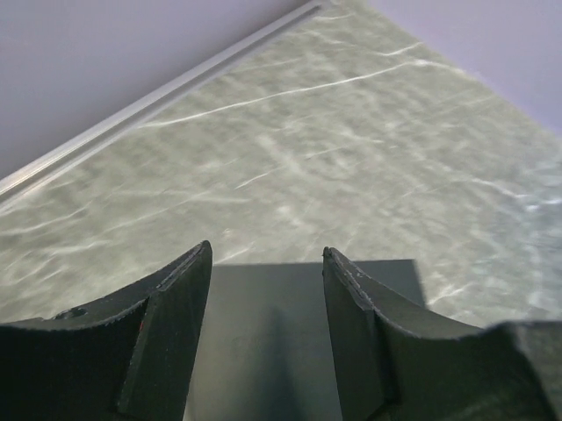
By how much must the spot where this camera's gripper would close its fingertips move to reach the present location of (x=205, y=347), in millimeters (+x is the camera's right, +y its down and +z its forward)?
(-34, 55, 36)

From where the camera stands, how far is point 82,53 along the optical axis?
0.803 ft

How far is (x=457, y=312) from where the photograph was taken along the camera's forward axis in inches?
10.57

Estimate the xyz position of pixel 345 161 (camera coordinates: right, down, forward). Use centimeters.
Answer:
(6.0, -4.7, 31.4)

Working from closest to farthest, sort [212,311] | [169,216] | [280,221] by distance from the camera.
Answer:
[212,311], [169,216], [280,221]

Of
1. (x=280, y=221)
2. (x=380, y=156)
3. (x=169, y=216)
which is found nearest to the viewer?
(x=169, y=216)

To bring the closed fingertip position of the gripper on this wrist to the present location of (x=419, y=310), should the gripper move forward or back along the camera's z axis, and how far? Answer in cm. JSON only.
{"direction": "back", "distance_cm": 6.8}

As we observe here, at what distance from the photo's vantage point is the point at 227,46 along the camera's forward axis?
38.8 centimetres

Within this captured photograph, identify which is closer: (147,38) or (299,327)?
(299,327)

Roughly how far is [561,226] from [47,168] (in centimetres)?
47.1

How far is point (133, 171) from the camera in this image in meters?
0.253

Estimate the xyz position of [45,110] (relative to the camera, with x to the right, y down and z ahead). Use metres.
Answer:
(-0.171, -0.075, 0.248)

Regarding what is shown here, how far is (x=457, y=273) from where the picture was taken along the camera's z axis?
0.287 m

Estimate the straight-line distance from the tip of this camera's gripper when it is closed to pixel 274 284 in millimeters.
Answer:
69

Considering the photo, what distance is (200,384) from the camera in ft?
0.578

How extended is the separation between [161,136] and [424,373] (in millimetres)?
266

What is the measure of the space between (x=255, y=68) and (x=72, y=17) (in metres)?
0.164

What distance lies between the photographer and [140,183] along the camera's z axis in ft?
0.819

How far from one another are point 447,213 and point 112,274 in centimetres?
28.2

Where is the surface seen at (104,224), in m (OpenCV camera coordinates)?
(-0.117, 0.008, 0.228)

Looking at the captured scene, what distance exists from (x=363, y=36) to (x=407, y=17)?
0.083 meters

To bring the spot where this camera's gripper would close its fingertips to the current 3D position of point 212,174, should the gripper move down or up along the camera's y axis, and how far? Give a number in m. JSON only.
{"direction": "up", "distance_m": 0.048}

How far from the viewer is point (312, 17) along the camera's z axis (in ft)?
1.357

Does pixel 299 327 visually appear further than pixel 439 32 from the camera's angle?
No

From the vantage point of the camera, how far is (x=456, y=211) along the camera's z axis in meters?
0.321

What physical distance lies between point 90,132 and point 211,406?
8.64 inches

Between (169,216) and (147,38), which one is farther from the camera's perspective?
(147,38)
